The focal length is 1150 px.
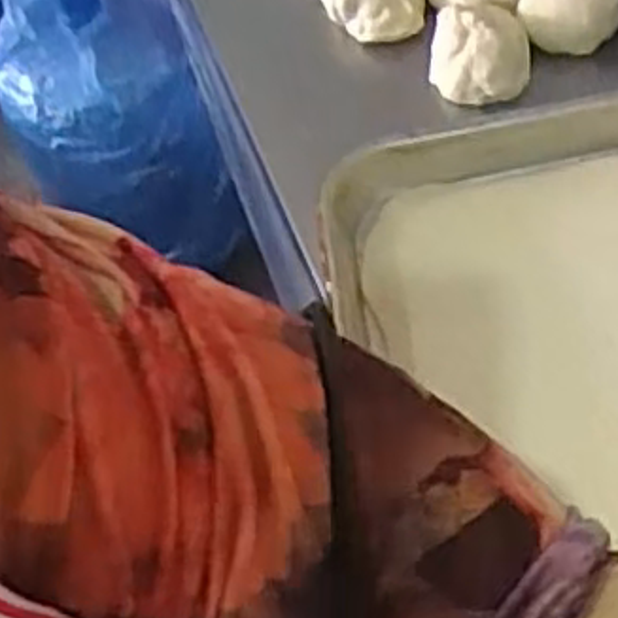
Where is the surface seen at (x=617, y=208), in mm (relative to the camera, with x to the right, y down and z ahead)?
(139, -45, 507)

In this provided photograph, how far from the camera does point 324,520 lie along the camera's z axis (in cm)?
26.0

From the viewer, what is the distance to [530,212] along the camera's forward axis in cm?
52.1

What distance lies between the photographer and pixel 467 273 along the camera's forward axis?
19.79 inches

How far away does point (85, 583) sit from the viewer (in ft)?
0.820

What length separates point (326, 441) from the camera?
0.882 ft

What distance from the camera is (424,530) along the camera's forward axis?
0.259m

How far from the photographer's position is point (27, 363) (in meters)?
0.239

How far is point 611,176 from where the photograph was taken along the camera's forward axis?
20.61 inches

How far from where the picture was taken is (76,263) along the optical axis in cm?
25.9
